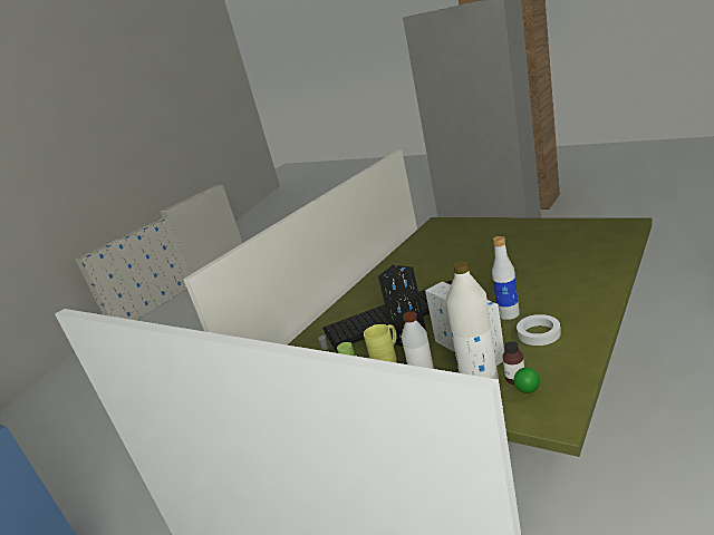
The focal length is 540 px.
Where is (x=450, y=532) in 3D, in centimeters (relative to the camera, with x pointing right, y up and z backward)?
(12.9, -36.8, -74.3)

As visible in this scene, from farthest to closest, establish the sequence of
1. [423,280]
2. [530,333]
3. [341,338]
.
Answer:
1. [423,280]
2. [341,338]
3. [530,333]

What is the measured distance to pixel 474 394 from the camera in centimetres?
59.8

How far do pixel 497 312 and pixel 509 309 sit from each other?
221mm

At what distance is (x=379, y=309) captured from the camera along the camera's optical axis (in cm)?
165.7

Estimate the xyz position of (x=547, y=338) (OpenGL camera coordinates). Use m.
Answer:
(0.471, -0.177, -1.311)

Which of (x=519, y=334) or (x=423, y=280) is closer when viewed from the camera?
(x=519, y=334)

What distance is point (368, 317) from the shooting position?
1.626m

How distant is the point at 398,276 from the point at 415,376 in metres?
0.735

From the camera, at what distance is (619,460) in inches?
69.45

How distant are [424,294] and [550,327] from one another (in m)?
0.420

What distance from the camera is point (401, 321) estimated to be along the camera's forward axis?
56.06 inches

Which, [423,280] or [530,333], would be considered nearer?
[530,333]

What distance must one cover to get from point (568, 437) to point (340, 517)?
0.470m

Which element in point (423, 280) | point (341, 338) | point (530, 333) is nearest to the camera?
point (530, 333)

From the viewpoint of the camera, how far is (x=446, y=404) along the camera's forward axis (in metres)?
0.630

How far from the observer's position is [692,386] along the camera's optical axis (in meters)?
1.982

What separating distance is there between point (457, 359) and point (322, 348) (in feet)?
1.527

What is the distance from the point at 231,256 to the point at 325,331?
34.3 cm

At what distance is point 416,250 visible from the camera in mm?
2039

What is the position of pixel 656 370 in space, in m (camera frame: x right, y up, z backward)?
(1.212, -0.420, -2.107)

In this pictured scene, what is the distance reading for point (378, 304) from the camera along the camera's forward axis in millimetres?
1715
